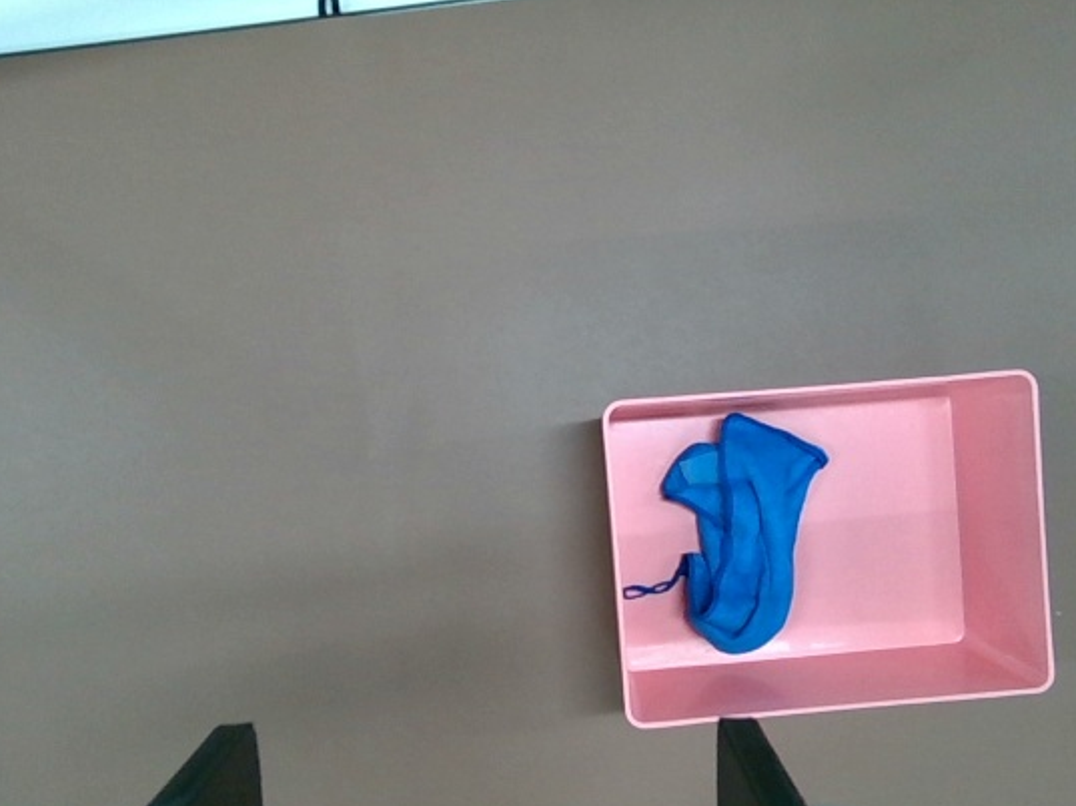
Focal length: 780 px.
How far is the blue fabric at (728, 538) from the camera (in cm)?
64.2
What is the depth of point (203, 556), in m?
0.658
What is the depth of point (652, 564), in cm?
66.1
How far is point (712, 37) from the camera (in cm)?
64.9
